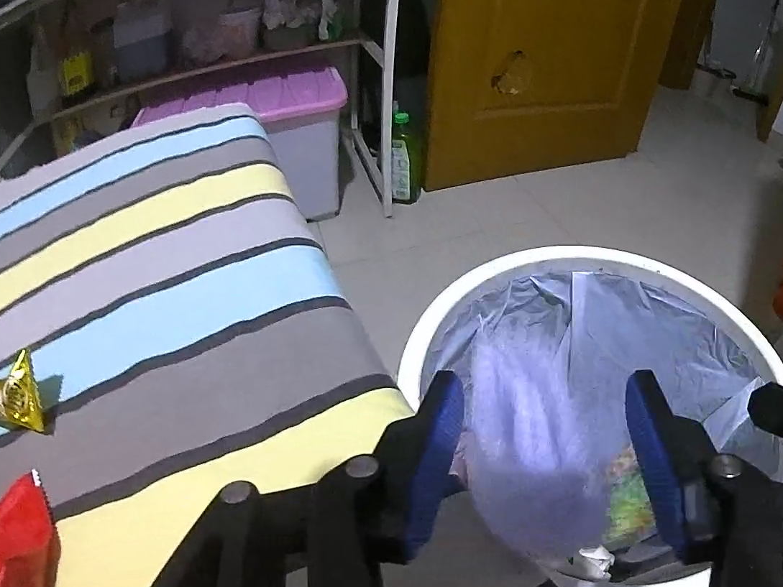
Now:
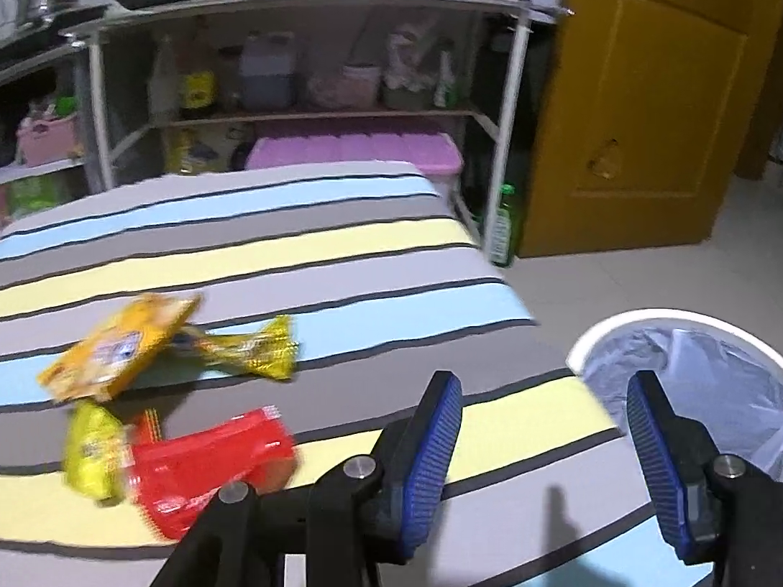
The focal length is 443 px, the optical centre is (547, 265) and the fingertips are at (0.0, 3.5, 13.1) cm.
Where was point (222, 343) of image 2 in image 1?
out of view
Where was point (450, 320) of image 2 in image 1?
[222, 314]
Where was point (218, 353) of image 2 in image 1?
out of view
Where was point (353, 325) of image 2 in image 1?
[111, 341]
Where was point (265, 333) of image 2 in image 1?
[14, 376]
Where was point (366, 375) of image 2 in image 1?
[118, 414]
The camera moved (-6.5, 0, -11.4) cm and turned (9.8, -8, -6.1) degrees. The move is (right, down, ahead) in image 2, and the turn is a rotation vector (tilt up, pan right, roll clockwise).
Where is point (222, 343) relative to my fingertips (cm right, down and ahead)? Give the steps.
In image 1: out of view, so can't triangulate
Depth ≈ 19.9 cm
Right of the camera ≈ -18.5 cm
Down from the camera ≈ 4.4 cm
Offset = (right, down, depth) - fingertips = (-18.5, 4.4, 19.9) - (0.0, 3.5, 13.1) = (-18.5, 0.9, 6.8) cm
If I closed now, would that point be between the fingertips? no
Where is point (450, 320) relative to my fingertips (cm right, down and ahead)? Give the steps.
In image 1: (222, 314)
Lens distortion: too large to triangulate
Depth ≈ 29.1 cm
Right of the camera ≈ -6.6 cm
Down from the camera ≈ 3.7 cm
Offset = (right, down, depth) - fingertips = (-6.6, 3.7, 29.1) - (0.0, 3.5, 13.1) = (-6.6, 0.2, 16.0) cm
If I closed now, would that point be between the fingertips? no
